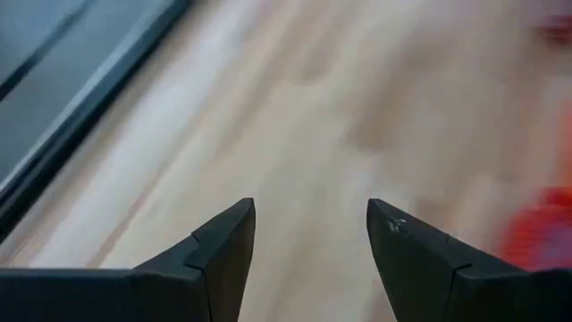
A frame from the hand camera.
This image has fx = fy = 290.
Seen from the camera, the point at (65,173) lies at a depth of 0.288 meters.
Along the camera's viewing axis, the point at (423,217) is 0.261 meters out.
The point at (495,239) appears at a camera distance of 0.253 meters.
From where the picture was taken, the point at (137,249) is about 0.261 meters away.
